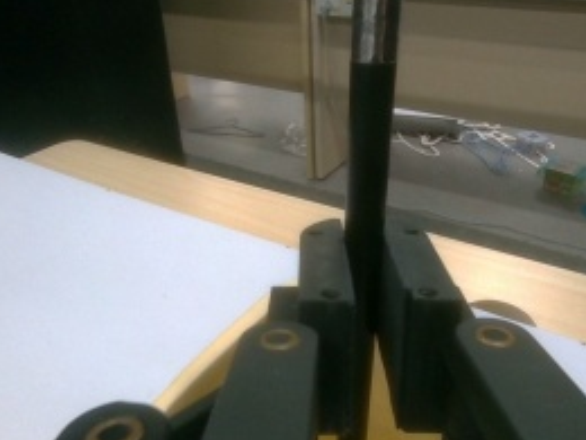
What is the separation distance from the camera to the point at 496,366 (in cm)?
6.1

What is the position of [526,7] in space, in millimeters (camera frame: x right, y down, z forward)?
(590, -535, 1213)

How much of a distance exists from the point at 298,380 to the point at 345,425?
0.083 ft

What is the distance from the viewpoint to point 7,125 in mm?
1015

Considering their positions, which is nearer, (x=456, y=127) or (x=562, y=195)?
(x=562, y=195)

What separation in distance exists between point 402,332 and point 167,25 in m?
1.923

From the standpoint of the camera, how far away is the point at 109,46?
1.195 m

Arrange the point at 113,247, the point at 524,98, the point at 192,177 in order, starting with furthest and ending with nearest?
1. the point at 524,98
2. the point at 192,177
3. the point at 113,247

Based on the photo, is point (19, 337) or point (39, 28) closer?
point (19, 337)

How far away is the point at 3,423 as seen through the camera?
25.0 centimetres

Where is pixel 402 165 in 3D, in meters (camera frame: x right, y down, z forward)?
(0.433, -0.213, 1.921)

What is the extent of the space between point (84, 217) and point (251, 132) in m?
1.902

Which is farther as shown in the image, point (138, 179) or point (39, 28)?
point (39, 28)

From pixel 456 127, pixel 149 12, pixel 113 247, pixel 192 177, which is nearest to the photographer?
pixel 113 247

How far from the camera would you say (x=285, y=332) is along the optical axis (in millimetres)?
71

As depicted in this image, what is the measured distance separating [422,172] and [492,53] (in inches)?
24.46

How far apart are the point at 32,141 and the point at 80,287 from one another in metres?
0.871

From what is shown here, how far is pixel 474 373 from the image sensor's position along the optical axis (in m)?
0.061

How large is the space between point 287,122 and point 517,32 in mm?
1255

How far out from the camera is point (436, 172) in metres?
1.863

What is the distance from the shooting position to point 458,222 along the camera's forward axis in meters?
1.585

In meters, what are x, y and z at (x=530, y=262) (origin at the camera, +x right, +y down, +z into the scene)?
(0.179, 0.032, 0.360)

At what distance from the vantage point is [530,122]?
136.4 centimetres
